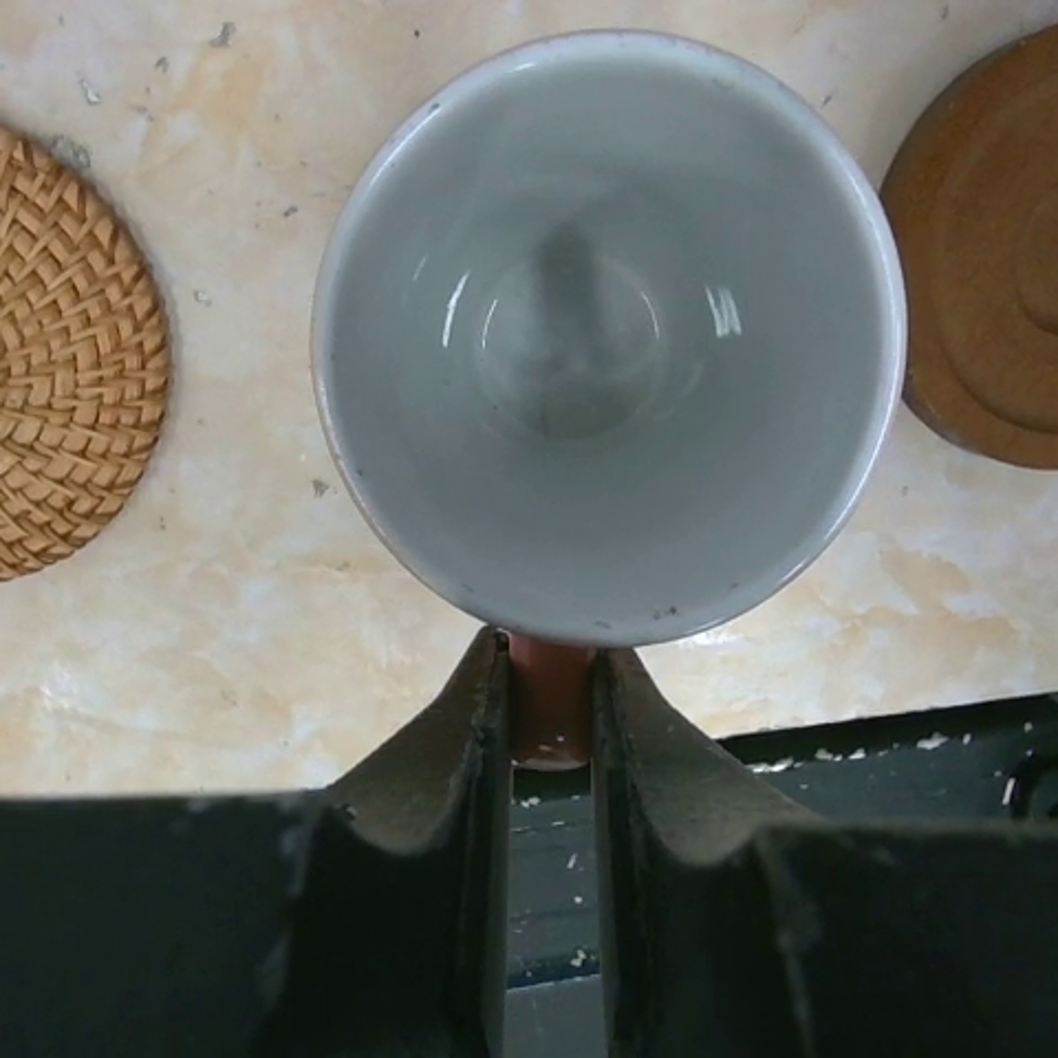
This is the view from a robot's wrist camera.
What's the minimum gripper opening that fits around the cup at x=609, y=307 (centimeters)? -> 6.5
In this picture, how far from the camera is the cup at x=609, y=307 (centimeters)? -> 12.6
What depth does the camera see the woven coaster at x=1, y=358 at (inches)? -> 7.5
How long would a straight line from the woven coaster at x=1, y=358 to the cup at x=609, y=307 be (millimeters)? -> 147
